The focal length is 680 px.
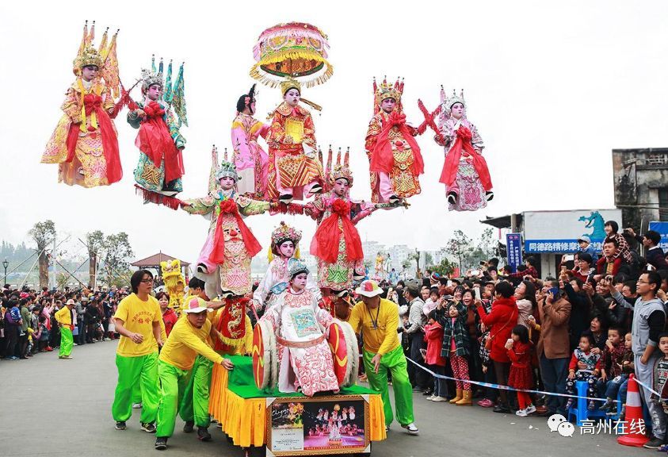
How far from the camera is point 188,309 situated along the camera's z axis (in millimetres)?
6867

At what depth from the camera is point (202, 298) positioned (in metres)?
7.55

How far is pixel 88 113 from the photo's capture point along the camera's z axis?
6.95m

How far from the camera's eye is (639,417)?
6.55 m

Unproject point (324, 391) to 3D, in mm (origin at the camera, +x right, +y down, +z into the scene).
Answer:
(-82, 1399, 5859)

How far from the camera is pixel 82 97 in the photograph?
693cm

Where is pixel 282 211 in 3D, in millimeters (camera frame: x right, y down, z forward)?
(-591, -196, 7832)

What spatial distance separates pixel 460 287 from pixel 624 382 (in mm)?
2870

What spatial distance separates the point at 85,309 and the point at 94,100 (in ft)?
52.0

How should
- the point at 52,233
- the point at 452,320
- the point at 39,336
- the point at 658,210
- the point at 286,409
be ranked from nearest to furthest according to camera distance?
1. the point at 286,409
2. the point at 452,320
3. the point at 39,336
4. the point at 658,210
5. the point at 52,233

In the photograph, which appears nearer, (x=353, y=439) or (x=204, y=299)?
(x=353, y=439)

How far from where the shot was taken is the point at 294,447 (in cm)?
570

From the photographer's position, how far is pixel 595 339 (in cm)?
747

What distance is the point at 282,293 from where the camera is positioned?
6.50m

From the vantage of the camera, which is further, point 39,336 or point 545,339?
point 39,336

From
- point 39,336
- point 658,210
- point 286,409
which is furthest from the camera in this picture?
point 658,210

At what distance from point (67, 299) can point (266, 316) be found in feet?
46.4

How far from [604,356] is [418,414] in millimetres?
2307

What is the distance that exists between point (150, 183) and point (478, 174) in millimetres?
3622

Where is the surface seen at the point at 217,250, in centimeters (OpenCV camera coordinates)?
(-121, 23, 710)

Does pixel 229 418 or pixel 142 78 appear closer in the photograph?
pixel 229 418

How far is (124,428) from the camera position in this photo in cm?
743

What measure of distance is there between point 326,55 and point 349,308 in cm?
301
